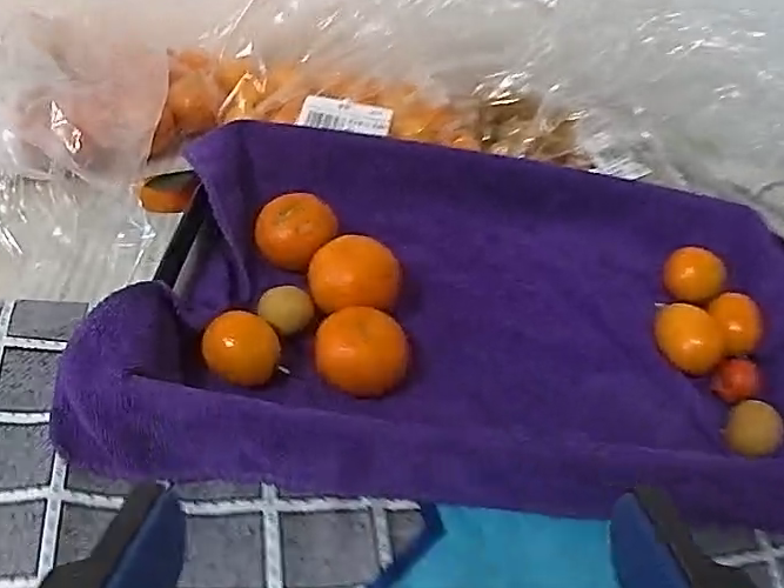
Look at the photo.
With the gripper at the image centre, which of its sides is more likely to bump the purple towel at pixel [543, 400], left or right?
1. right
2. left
1
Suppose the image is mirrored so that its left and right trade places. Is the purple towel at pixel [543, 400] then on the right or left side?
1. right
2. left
2
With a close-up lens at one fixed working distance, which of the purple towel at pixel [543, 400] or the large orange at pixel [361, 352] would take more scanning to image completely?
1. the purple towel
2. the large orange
1
